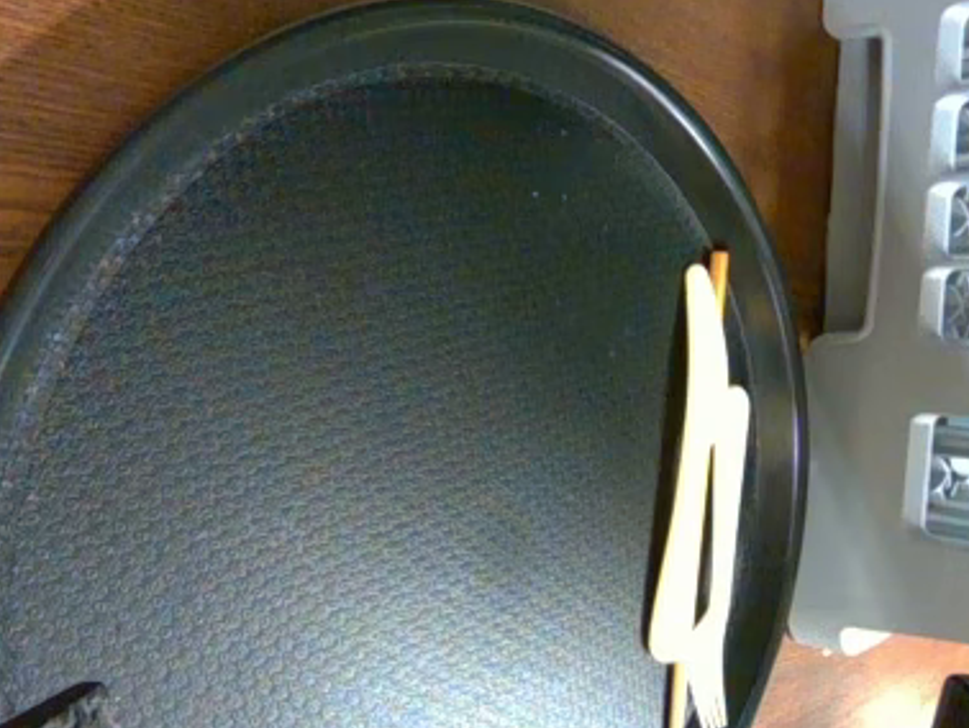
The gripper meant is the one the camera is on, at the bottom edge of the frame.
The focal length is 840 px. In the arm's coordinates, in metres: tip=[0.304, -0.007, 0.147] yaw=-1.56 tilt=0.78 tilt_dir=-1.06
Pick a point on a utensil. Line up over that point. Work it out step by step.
Utensil: pixel (685, 483)
Going straight down, the gripper lands at: (123, 506)
Gap right in the picture: about 0.235 m
Gap up in the picture: about -0.021 m (as if seen from straight overhead; perspective puts the point's pixel above the landing spot)
Picture right, in the arm's axes = (cos(yaw), sin(yaw)) = (cos(-1.56), sin(-1.56)) = (0.011, -1.000)
Picture up, in the arm's axes = (-sin(yaw), cos(yaw)) = (1.000, 0.011)
Move = gap right * picture right + gap up * picture up = 0.235 * (0.011, -1.000) + (-0.021) * (1.000, 0.011) = (-0.018, -0.235) m
New position = tip + move = (0.304, -0.007) + (-0.018, -0.235) = (0.286, -0.242) m
Distance to move = sqrt((-0.018)^2 + (-0.235)^2) = 0.236 m
Already lined up (within 0.02 m)? 0.236 >= 0.02, so no
